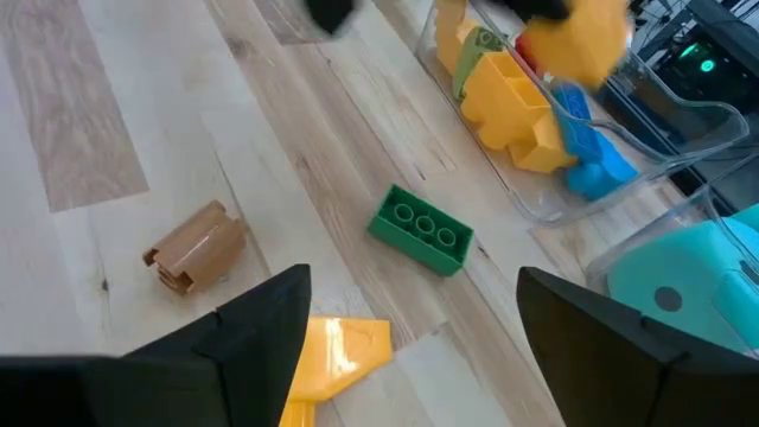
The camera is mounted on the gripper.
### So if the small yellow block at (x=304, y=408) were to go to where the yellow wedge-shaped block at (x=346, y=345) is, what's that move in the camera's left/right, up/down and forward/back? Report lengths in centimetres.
Right 1.8 cm, up 2.3 cm, forward 1.6 cm

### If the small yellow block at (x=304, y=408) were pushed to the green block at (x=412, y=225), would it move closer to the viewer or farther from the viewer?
Farther

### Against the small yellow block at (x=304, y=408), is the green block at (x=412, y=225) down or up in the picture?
Up

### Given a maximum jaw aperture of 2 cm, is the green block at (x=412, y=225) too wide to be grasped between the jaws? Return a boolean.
True

